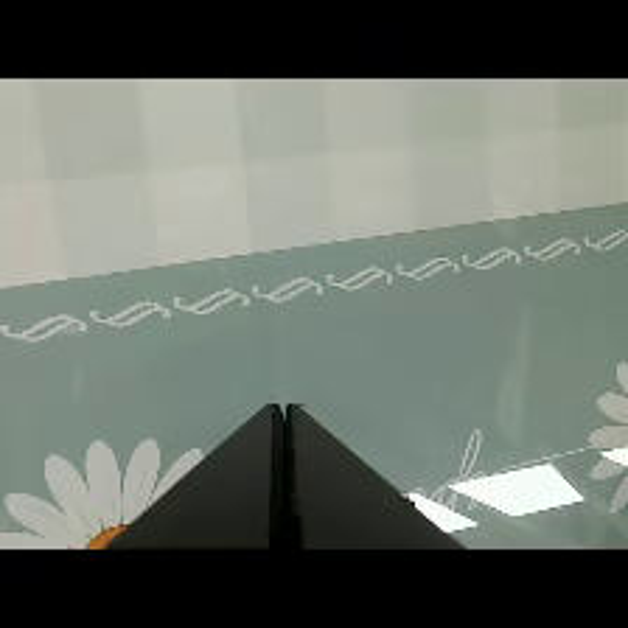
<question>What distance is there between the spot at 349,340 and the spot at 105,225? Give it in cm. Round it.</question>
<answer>12cm</answer>
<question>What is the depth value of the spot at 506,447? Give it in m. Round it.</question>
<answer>0.36m</answer>
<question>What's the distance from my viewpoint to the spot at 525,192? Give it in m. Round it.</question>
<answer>0.33m</answer>
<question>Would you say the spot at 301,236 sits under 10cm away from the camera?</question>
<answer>no</answer>
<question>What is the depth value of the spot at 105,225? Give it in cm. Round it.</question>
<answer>28cm</answer>
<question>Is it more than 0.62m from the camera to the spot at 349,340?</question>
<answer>no</answer>
